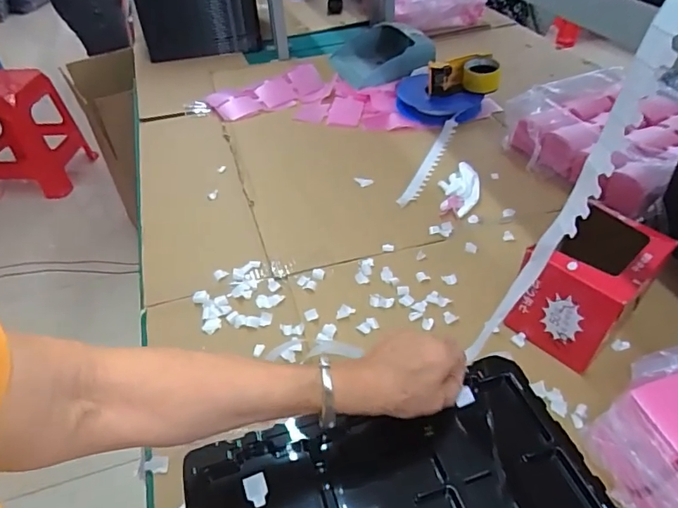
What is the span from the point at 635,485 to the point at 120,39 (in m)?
1.989

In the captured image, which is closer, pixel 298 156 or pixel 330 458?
pixel 330 458

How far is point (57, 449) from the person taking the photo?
0.322m

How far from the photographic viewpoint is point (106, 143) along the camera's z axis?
1.565m

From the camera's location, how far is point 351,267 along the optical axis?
800mm

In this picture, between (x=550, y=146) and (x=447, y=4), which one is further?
(x=447, y=4)

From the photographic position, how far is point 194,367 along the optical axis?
0.362m

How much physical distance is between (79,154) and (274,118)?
1.854m

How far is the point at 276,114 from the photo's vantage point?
120.8cm

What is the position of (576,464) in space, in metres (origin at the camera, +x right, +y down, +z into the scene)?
(0.209, 0.185, 0.437)

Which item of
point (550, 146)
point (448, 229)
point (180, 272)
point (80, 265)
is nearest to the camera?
point (448, 229)

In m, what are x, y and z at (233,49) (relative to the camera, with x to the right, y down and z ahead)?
(-0.337, -0.655, 1.586)

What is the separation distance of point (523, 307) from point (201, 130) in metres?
0.906

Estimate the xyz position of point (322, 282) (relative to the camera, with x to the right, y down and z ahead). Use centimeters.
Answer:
(-2.6, 4.4, 77.7)

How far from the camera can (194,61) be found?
1.500 meters

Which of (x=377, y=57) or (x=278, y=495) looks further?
(x=377, y=57)

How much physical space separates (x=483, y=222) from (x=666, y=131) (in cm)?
43.1

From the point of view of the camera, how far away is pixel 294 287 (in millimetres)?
778

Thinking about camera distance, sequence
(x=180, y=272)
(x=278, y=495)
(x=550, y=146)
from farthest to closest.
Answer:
(x=180, y=272), (x=550, y=146), (x=278, y=495)

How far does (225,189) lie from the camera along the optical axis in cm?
119.9

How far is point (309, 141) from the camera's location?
115.7 cm

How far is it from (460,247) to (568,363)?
25.3cm

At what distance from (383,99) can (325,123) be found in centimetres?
16.5
